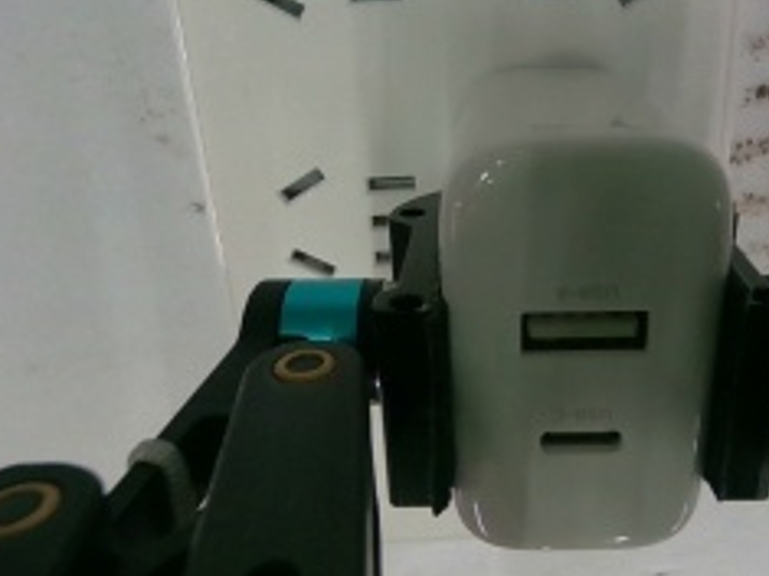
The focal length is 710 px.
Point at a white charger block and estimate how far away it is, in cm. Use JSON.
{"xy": [587, 211], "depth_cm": 7.9}
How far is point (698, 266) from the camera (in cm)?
8.2
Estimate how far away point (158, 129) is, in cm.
13.7
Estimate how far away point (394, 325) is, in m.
0.081
